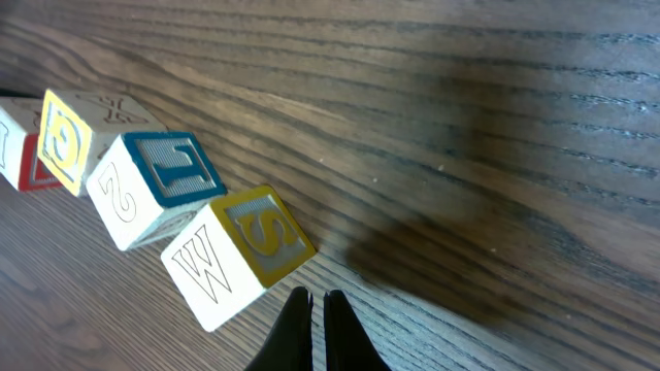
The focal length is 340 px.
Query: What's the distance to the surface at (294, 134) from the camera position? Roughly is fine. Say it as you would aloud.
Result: Eleven centimetres.
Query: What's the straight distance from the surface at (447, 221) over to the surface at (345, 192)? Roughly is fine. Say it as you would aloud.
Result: Three centimetres.
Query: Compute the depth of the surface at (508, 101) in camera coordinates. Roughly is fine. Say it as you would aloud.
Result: Eight centimetres.
